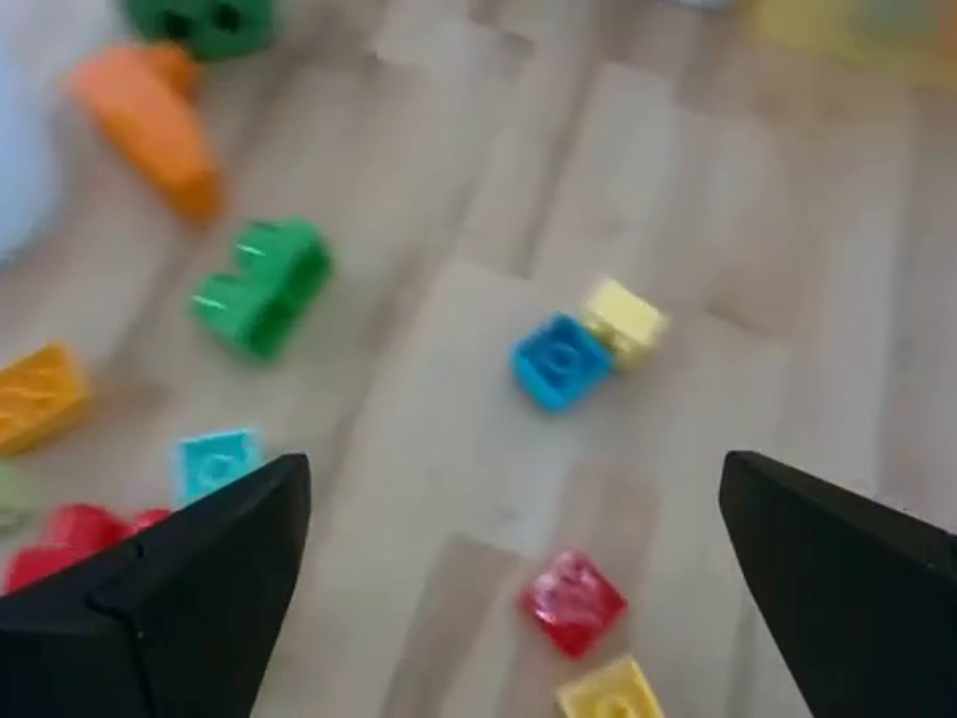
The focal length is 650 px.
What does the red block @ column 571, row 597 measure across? That'd be about 3.3 cm.
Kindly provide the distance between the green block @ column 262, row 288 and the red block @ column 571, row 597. Roughly 18.4 cm.
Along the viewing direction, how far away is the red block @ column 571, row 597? Estimated at 25.6 cm.
